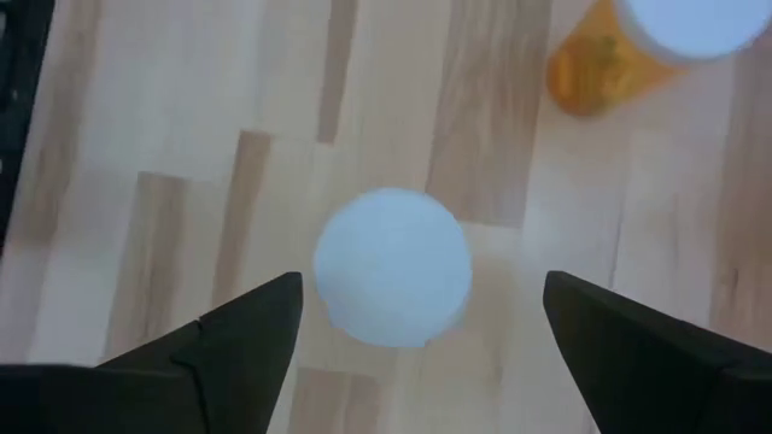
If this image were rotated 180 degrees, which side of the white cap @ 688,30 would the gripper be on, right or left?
right

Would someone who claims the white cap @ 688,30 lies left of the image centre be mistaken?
yes

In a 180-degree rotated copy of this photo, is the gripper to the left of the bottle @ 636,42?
no

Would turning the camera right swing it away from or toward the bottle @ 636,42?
toward

